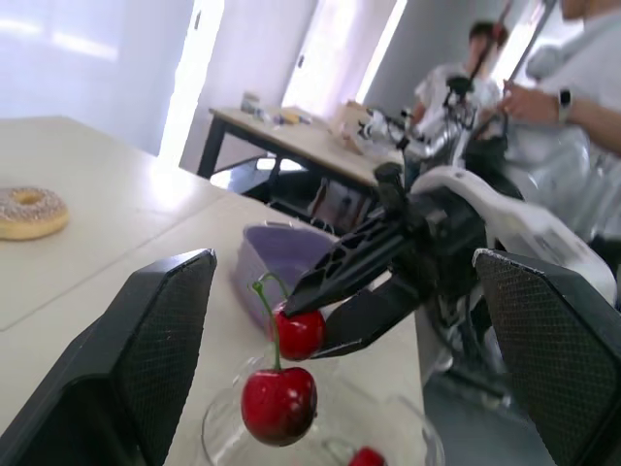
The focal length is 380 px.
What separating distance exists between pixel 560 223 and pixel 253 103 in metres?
1.47

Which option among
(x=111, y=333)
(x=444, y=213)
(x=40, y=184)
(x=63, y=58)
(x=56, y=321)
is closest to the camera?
(x=111, y=333)

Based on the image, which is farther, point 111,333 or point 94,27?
point 94,27

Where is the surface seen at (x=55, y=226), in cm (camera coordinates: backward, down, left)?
(-43.8, -0.8, 29.6)

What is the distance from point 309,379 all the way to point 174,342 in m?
0.09

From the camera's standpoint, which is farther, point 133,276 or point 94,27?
point 94,27

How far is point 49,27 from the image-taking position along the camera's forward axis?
82.2cm

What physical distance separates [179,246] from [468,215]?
42.8 cm

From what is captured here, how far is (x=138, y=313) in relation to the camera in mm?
64

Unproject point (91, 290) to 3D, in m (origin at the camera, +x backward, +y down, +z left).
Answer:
(-0.387, 0.059, 0.225)

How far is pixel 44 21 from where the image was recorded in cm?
80.4

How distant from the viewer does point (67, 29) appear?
859mm

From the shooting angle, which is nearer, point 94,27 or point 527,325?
point 527,325

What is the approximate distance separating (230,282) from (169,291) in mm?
425

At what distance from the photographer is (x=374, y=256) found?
16.8 cm

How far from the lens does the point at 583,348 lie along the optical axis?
0.205 feet

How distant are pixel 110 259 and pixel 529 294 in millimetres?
458

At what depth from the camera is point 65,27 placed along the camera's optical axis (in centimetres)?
85.2

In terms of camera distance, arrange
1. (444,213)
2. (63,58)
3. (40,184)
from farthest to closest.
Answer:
1. (63,58)
2. (40,184)
3. (444,213)

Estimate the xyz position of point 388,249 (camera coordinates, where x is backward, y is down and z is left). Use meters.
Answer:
(-0.170, 0.007, -0.034)

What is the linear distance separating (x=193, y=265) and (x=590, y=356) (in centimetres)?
7.7

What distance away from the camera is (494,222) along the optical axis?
159mm

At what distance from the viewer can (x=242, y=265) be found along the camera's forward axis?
453mm
